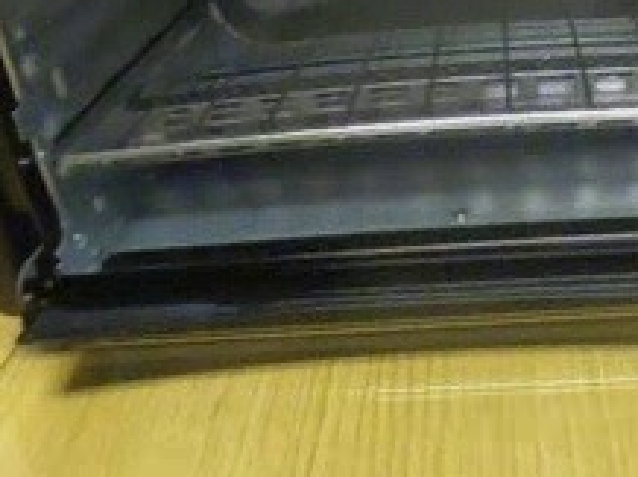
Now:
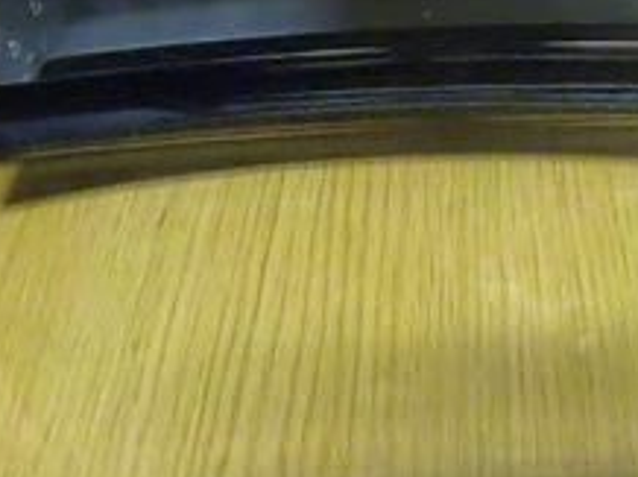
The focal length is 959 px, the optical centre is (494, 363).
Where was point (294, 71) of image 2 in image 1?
[341, 268]
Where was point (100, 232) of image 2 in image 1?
[159, 418]
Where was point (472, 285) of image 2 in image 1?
[508, 463]
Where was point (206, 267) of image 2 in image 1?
[259, 448]
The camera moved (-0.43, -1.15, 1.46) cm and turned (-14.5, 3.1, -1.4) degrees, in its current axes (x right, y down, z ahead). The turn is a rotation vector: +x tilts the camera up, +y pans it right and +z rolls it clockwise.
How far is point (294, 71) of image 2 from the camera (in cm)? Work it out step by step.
Match in image 1: (341, 268)
Lens distortion: too large to triangulate
Depth ~ 23.3 cm
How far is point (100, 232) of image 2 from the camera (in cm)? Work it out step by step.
Match in image 1: (159, 418)
Lens distortion: too large to triangulate
Depth ~ 24.8 cm
